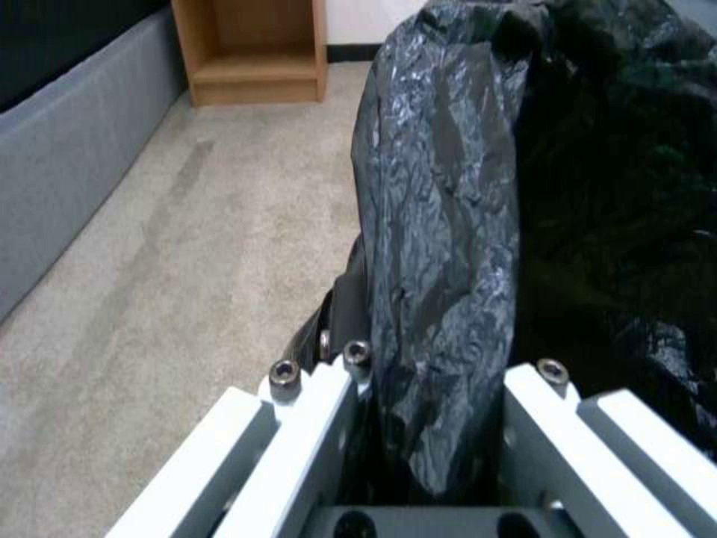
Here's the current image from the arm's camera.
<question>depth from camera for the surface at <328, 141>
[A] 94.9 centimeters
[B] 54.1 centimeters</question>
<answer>A</answer>
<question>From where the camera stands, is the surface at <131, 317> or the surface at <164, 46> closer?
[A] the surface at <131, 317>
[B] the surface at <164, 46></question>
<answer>A</answer>
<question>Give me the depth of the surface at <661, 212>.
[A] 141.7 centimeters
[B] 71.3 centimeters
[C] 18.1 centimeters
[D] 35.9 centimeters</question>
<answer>C</answer>
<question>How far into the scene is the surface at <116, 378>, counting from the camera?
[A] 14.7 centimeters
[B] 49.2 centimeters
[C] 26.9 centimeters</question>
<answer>B</answer>
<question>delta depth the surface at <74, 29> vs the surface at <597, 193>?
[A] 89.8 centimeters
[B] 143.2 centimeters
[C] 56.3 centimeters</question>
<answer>C</answer>
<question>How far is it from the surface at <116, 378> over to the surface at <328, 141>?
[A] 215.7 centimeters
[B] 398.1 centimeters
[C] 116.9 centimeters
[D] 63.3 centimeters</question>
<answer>D</answer>
